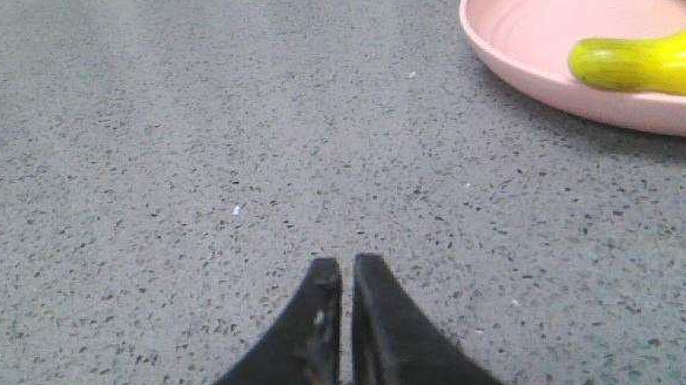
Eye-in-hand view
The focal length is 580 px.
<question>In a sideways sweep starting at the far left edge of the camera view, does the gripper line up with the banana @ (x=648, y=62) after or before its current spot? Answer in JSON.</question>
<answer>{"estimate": "after"}</answer>
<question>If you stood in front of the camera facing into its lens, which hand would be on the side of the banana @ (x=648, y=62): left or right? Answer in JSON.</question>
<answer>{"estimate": "left"}</answer>
